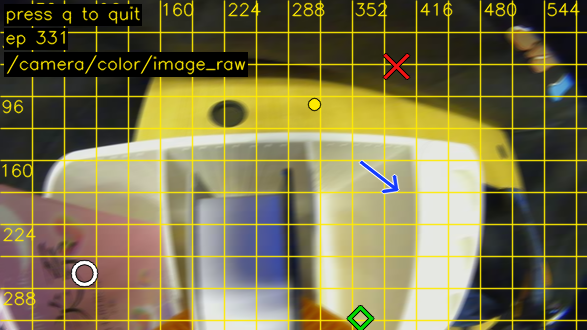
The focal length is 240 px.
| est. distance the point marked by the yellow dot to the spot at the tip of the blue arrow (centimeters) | 25.7 |
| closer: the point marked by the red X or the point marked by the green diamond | point marked by the green diamond |
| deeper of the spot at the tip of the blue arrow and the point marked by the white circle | spot at the tip of the blue arrow |
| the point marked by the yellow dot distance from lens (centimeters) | 38.9 |
